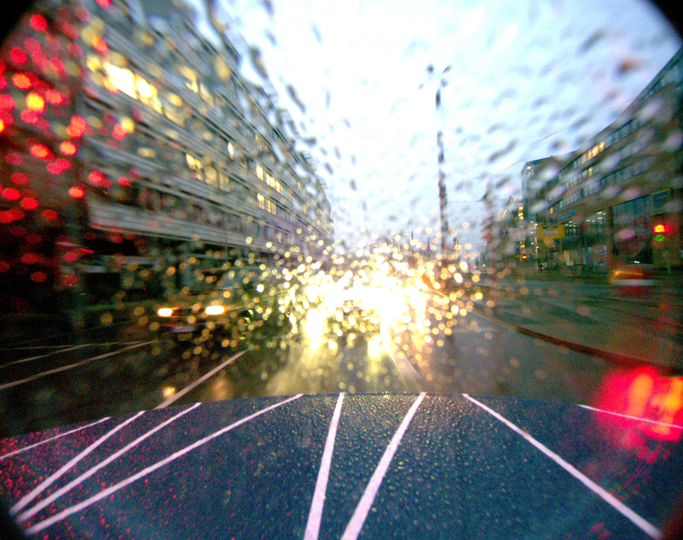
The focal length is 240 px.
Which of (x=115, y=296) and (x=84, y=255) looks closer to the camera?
(x=84, y=255)

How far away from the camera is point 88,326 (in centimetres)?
998

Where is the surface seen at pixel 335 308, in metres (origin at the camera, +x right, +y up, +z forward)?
(-0.23, -1.10, 7.46)

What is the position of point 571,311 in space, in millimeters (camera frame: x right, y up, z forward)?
(8149, -1394, 8563)

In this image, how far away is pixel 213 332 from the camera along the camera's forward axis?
16.5 feet

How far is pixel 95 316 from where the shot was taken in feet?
40.1

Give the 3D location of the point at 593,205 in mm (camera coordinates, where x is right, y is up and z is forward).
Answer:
(44848, 12038, 42966)

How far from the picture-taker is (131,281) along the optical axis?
50.3 ft

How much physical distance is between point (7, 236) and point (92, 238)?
386cm

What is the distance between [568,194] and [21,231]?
2975 inches

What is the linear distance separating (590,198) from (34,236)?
6978 centimetres

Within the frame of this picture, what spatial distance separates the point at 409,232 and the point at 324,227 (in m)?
23.3

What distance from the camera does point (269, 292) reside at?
7377 mm

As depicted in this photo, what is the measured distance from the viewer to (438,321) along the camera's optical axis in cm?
749

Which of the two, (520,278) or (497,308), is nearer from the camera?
(497,308)

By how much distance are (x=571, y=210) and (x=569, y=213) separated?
74cm

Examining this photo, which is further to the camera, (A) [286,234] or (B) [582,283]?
(A) [286,234]

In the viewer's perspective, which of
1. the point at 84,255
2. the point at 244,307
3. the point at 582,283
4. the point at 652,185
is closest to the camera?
the point at 244,307

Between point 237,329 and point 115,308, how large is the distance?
14.4 meters

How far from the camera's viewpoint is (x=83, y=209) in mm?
9890

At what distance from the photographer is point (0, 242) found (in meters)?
13.4

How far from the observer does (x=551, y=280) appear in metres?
23.7

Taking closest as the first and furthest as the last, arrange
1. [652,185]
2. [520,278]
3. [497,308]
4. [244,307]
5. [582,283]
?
[244,307], [497,308], [582,283], [520,278], [652,185]
